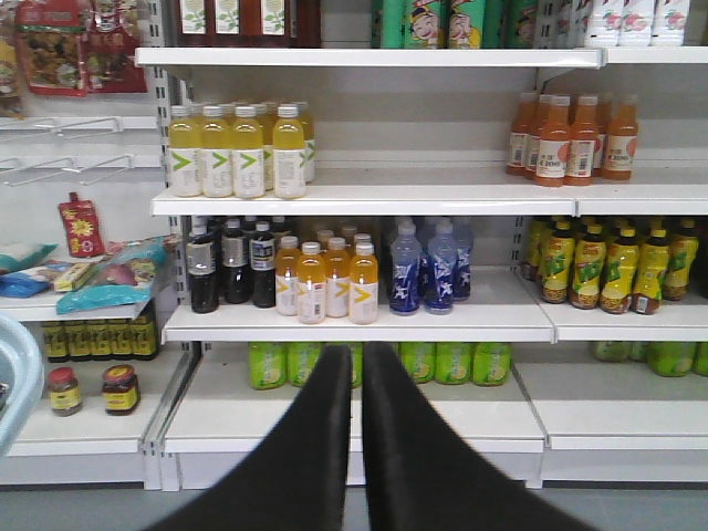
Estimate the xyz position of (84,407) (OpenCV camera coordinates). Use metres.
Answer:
(-0.661, 0.398, 1.374)

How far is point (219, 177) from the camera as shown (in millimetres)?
1138

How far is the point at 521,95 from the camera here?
133.4 cm

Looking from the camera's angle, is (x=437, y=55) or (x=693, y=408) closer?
(x=437, y=55)

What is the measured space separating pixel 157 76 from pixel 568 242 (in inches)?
41.51

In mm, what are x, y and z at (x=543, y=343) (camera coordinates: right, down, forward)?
(573, 285, 1631)

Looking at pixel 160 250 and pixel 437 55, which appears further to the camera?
pixel 160 250

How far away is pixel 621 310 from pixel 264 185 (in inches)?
34.40

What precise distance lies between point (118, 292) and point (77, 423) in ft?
1.208

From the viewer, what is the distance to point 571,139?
1.220 metres

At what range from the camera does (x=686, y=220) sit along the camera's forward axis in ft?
4.355

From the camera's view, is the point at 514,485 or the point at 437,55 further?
the point at 437,55

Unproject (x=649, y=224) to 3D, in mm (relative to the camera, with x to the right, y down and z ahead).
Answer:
(705, -56, 1297)

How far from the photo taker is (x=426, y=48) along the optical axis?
1.089m

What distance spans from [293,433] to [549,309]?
4.382ft

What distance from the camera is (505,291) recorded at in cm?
141.5

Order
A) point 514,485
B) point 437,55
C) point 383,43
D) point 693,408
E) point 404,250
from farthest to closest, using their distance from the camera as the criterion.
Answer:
1. point 693,408
2. point 404,250
3. point 383,43
4. point 437,55
5. point 514,485

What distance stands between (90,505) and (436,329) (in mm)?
909

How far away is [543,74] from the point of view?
1331 mm

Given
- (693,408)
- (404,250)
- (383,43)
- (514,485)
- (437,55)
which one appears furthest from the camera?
(693,408)

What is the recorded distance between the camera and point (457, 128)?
1408 millimetres

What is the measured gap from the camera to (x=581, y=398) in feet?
4.604

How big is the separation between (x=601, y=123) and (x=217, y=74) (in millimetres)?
919
